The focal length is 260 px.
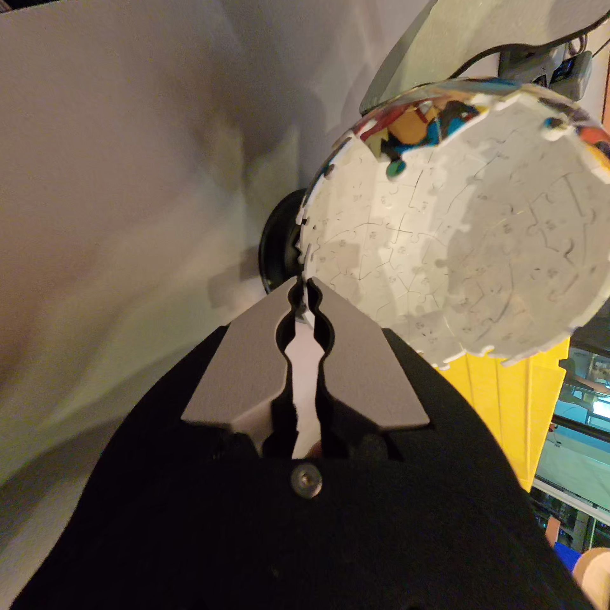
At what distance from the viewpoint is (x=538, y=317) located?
0.361 feet

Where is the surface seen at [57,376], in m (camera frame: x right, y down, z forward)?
(-0.100, 0.029, 0.104)

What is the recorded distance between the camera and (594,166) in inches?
2.59

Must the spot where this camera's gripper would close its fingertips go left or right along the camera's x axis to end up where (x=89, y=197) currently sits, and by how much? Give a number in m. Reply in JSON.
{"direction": "left", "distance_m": 0.086}

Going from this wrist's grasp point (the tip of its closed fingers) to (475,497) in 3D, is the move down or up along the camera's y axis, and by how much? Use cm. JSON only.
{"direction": "down", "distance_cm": 5.3}

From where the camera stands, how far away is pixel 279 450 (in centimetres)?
18.1

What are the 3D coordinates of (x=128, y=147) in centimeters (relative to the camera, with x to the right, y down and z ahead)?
(-7.4, -6.6, 10.8)

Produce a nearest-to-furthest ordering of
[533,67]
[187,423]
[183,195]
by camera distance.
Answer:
[187,423] → [183,195] → [533,67]

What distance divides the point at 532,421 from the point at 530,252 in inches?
15.83

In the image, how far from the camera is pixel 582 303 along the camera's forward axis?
9.1 cm

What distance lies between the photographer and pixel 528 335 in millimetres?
110

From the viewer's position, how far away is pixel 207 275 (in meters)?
0.14

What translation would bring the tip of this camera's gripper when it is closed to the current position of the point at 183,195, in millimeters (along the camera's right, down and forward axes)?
(-59, -38, -29)

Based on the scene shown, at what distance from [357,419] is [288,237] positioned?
11.0cm

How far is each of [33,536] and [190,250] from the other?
136mm

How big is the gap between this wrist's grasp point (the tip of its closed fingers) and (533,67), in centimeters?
46.1

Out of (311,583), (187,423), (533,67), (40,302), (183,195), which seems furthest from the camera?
(533,67)

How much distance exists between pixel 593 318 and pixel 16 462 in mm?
1393

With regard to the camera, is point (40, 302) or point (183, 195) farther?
point (183, 195)

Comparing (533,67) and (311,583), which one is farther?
(533,67)

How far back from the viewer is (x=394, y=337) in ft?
0.30

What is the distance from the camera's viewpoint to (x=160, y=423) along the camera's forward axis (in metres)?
0.06

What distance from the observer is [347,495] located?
4.7 cm

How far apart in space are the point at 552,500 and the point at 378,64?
643.5 centimetres

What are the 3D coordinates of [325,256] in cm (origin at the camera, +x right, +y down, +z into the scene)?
(1.3, -3.0, 16.0)

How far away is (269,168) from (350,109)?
87 millimetres

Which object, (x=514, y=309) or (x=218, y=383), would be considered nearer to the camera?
(x=218, y=383)
